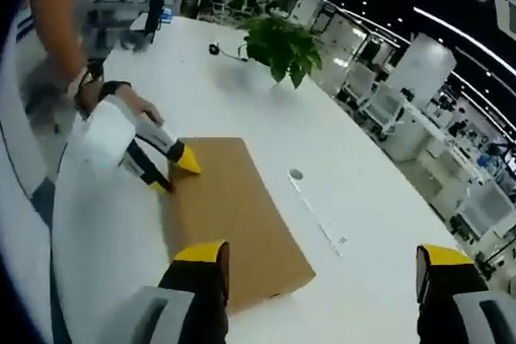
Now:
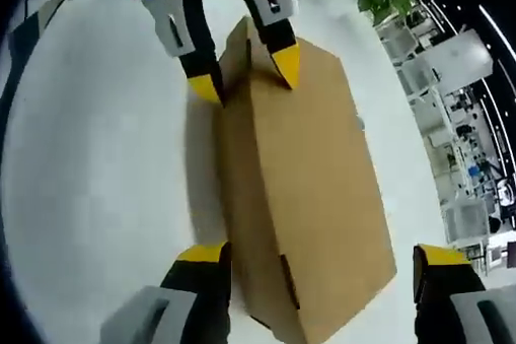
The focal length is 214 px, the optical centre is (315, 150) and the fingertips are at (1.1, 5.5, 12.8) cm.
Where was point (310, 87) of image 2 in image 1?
[217, 169]
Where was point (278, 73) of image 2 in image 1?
[185, 170]
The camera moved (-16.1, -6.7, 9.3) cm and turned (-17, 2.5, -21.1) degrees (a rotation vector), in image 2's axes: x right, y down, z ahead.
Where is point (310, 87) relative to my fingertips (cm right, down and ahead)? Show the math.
Same point in image 1: (217, 169)
Lens distortion: too large to triangulate
Depth by eye: about 20.2 cm
Right of the camera: about -0.4 cm
Down from the camera: about -6.1 cm
Offset = (right, down, depth) - fingertips = (-0.4, -6.1, 20.2) - (1.1, 5.5, 12.8) = (-1.5, -11.6, 7.4) cm
Between the fingers? no
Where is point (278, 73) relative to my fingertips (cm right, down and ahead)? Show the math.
Same point in image 1: (185, 170)
Lens distortion: too large to triangulate
Depth by eye: about 17.6 cm
Right of the camera: about -3.2 cm
Down from the camera: about -6.7 cm
Offset = (right, down, depth) - fingertips = (-3.2, -6.7, 17.6) - (1.1, 5.5, 12.8) = (-4.3, -12.2, 4.8) cm
Between the fingers? no
